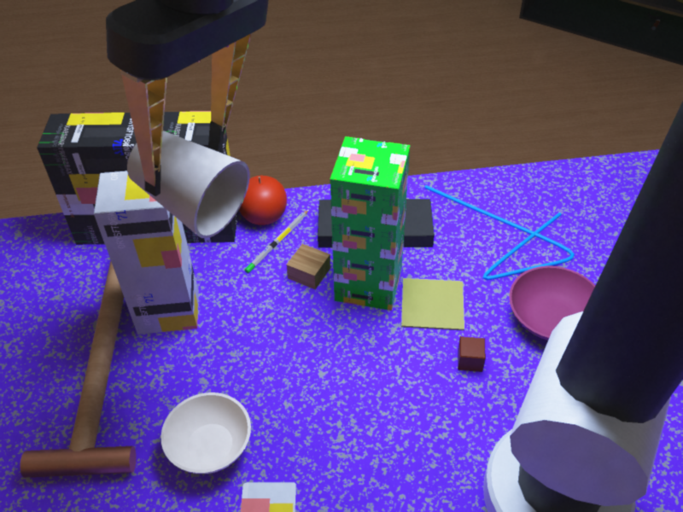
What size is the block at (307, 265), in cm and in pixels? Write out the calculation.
Actual size ~ 4.9 cm
Edges: (290, 258), (326, 273)
Size in pixels = sqrt((326 - 290)**2 + (273 - 258)**2) = 39 px
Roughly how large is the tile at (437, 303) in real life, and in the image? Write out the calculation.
Actual size ~ 7.3 cm
Edges: (402, 302), (463, 305)
Size in pixels = sqrt((463 - 402)**2 + (305 - 302)**2) = 61 px
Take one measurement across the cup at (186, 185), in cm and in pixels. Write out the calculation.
Actual size ~ 10.6 cm
Edges: (128, 163), (240, 206)
Size in pixels = sqrt((240 - 128)**2 + (206 - 163)**2) = 120 px
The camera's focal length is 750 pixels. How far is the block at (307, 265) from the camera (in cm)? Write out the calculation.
Distance from the camera = focal length * actual size / size in pixels = 750 * 4.9 / 39 = 94.2 cm
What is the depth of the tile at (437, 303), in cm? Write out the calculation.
Distance from the camera = focal length * actual size / size in pixels = 750 * 7.3 / 61 = 89.8 cm
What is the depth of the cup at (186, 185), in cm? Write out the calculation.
Distance from the camera = focal length * actual size / size in pixels = 750 * 10.6 / 120 = 66.2 cm
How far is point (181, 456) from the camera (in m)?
0.779
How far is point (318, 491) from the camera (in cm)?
76.2
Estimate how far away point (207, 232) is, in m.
0.677
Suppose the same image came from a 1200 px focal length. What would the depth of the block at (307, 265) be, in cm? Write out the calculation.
Distance from the camera = focal length * actual size / size in pixels = 1200 * 4.9 / 39 = 150.8 cm
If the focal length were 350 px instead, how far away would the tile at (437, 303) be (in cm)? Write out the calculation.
Distance from the camera = focal length * actual size / size in pixels = 350 * 7.3 / 61 = 41.9 cm
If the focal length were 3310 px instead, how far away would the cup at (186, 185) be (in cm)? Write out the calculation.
Distance from the camera = focal length * actual size / size in pixels = 3310 * 10.6 / 120 = 292.4 cm
